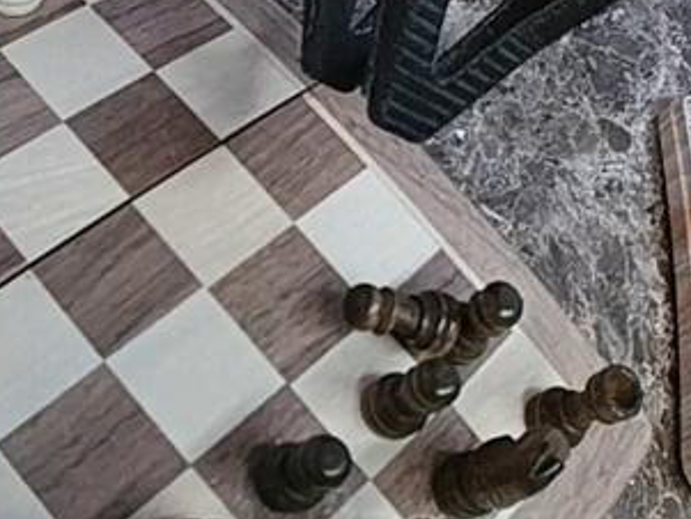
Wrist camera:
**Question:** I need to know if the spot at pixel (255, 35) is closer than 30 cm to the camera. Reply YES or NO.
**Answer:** YES

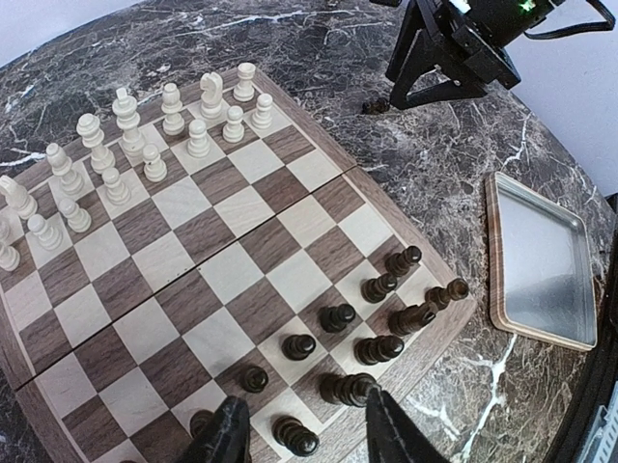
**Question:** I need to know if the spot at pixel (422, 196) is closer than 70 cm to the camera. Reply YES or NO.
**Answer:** YES

